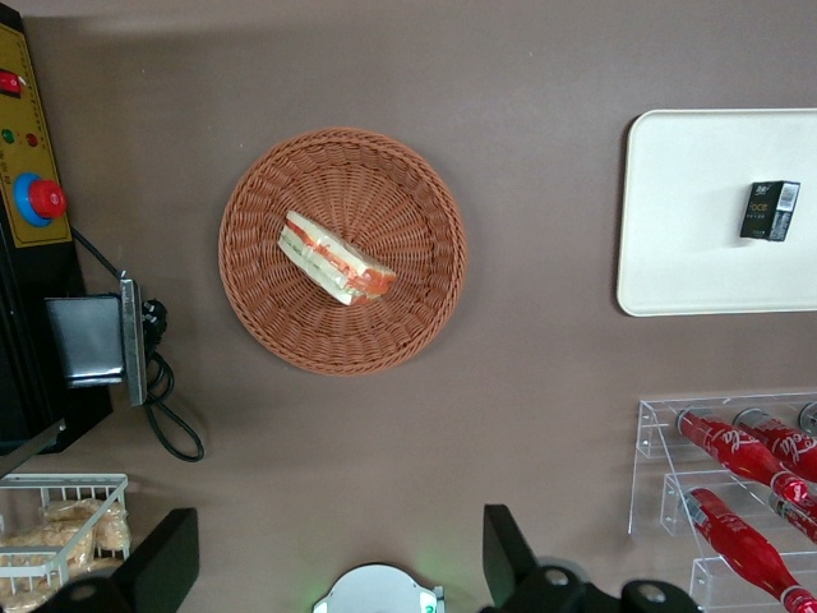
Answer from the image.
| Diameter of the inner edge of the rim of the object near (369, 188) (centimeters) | 27.4 centimeters |
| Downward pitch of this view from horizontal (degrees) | 77° |
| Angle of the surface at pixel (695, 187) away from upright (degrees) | 90° |
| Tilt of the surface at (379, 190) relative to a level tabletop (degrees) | 1° |
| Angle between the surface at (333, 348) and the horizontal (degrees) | 48° |
